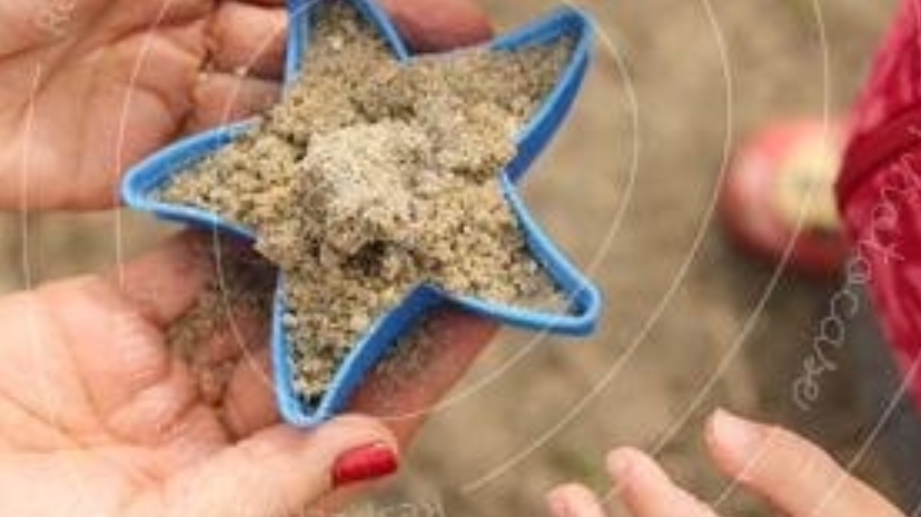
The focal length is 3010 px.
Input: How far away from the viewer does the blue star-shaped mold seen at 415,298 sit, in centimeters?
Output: around 69.2 centimeters
